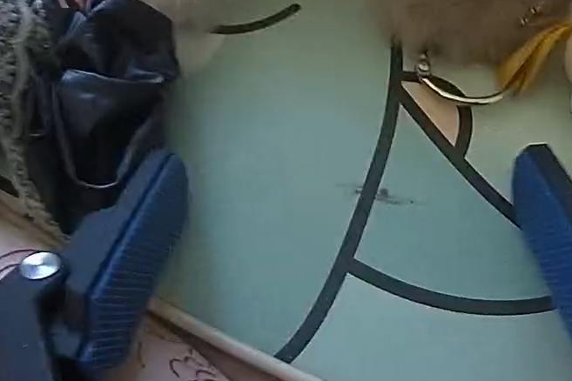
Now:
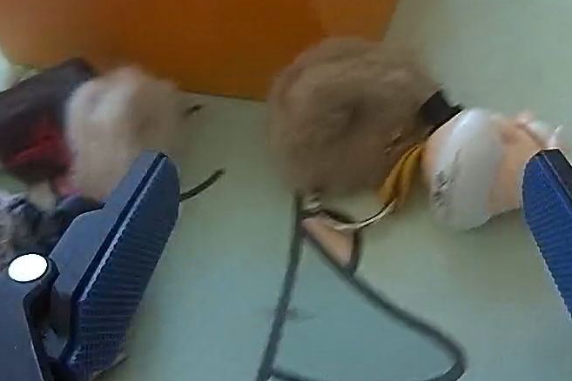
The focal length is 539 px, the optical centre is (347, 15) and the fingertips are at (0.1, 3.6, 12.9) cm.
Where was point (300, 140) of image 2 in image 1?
out of view
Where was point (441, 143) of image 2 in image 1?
out of view
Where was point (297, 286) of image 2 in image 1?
[390, 162]
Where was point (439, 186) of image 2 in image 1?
out of view
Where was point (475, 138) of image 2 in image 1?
out of view
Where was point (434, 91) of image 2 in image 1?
out of view
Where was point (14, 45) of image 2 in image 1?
out of view
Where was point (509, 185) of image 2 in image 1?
out of view
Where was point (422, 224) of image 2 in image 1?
[548, 115]
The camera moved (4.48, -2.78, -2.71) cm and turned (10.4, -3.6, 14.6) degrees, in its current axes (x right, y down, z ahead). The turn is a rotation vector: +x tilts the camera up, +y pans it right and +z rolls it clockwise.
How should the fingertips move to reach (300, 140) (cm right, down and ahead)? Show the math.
In image 1: out of view, so can't triangulate
Depth ~ 15.6 cm
Right of the camera = (x - centre x) * depth / focal length = (300 - 347) * 15.6 / 539 = -1.4 cm
Down from the camera = (y - centre y) * depth / focal length = (140 - 15) * 15.6 / 539 = 3.6 cm
Offset = (right, down, depth) - fingertips = (-1.4, 3.6, 15.6) - (0.1, 3.6, 12.9) = (-1.5, 0.0, 2.7) cm
Between the fingers? no
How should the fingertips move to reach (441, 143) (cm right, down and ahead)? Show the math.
In image 1: out of view, so can't triangulate
Depth ~ 14.0 cm
Right of the camera = (x - centre x) * depth / focal length = (441 - 347) * 14.0 / 539 = 2.4 cm
Down from the camera = (y - centre y) * depth / focal length = (143 - 15) * 14.0 / 539 = 3.3 cm
Offset = (right, down, depth) - fingertips = (2.4, 3.3, 14.0) - (0.1, 3.6, 12.9) = (2.3, -0.3, 1.1) cm
Between the fingers? maybe
